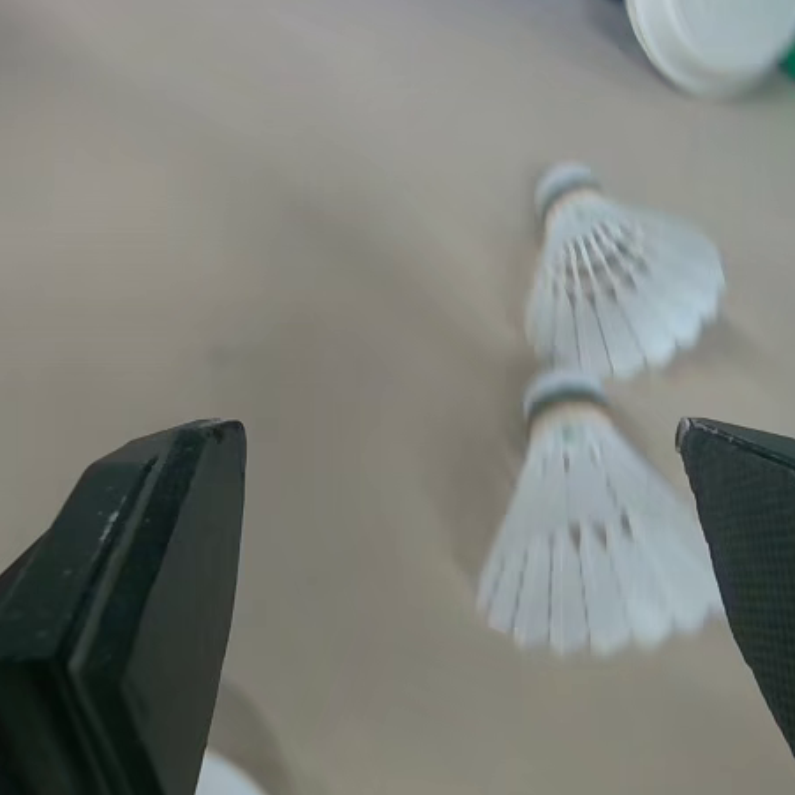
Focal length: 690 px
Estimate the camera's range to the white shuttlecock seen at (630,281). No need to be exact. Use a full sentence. The camera sees the white shuttlecock seen at (630,281) at a depth of 9 in.
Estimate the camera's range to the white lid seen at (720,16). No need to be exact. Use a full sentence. The camera sees the white lid seen at (720,16) at a depth of 12 in.
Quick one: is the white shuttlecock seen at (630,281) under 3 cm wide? no
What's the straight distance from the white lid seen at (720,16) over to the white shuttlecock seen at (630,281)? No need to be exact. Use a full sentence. Going straight from the white lid seen at (720,16) to the white shuttlecock seen at (630,281) covers 7 in.
